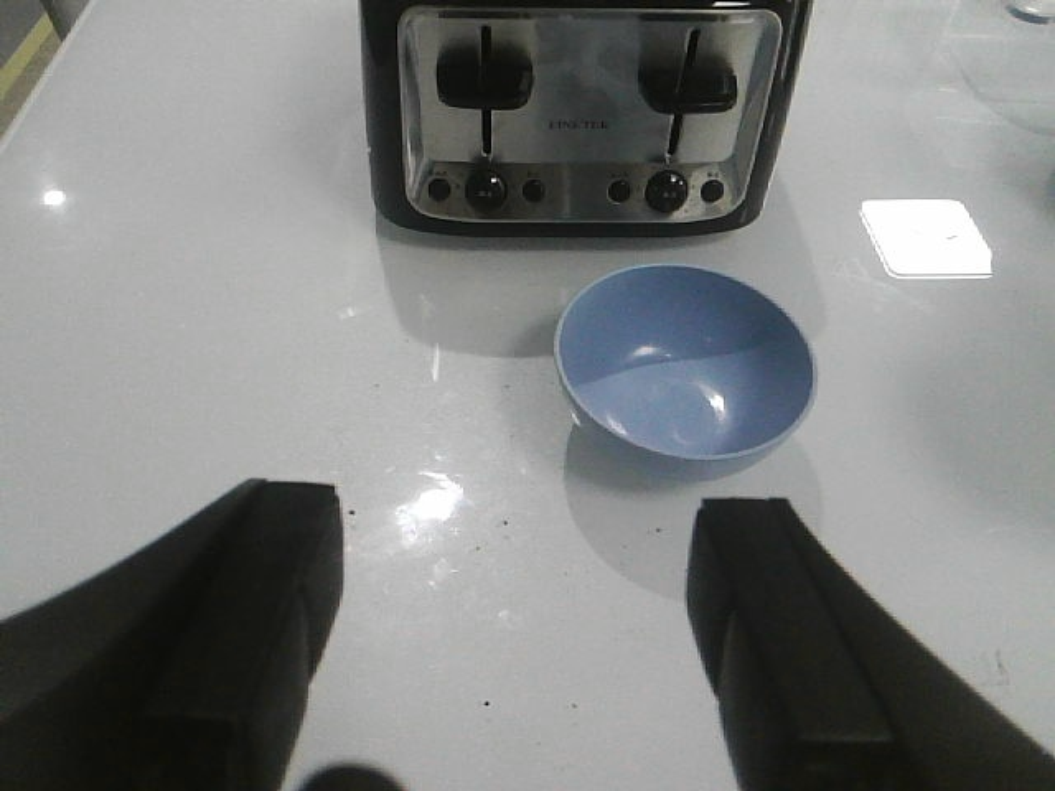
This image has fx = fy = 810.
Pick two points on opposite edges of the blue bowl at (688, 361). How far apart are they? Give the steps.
True span ~ 13.2 cm
Edge pixels: (560, 321), (808, 404)
Span in the image = sqrt((808 - 560)**2 + (404 - 321)**2) = 262 px
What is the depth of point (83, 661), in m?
0.071
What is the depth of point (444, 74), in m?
0.448
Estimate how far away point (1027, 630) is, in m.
0.382
